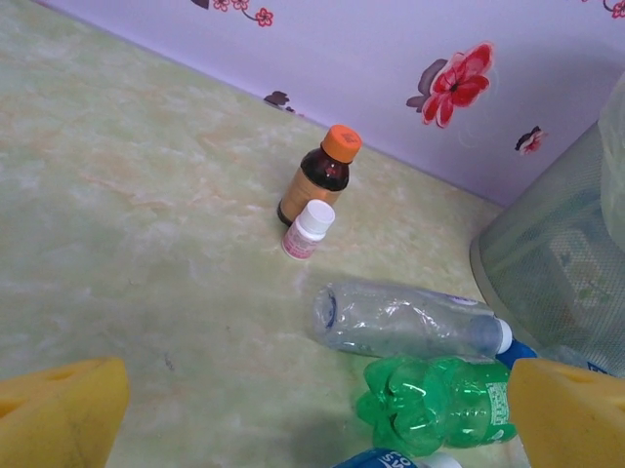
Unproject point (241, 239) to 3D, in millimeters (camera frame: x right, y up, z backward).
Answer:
(-59, -5, -321)

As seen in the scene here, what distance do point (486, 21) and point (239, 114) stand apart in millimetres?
308

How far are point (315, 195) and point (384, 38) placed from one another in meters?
0.261

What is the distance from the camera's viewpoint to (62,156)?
0.960 ft

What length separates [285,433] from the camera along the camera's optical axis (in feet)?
0.781

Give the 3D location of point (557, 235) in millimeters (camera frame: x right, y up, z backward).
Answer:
(236, -2, -367)

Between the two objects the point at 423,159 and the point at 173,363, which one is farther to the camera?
the point at 423,159

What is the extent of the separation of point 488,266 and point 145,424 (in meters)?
0.370

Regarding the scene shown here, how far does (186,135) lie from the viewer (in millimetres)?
372

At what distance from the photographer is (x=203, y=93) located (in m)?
0.430

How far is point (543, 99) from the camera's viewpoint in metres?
0.512

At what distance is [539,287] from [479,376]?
16.5 cm

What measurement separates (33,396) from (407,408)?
0.213 metres

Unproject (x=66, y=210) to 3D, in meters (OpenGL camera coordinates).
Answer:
(-0.172, 0.016, -0.266)

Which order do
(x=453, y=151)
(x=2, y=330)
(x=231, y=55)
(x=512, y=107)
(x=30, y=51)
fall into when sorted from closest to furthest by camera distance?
1. (x=2, y=330)
2. (x=30, y=51)
3. (x=231, y=55)
4. (x=512, y=107)
5. (x=453, y=151)

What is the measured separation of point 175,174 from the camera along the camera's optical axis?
334 millimetres

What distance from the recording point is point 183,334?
248 mm

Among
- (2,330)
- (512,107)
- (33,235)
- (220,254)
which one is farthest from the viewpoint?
(512,107)

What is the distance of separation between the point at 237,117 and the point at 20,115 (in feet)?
0.654

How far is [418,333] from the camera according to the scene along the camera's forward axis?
279 mm

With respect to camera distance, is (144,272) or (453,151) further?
(453,151)

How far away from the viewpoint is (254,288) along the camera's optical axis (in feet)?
0.972

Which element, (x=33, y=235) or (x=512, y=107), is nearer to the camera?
(x=33, y=235)
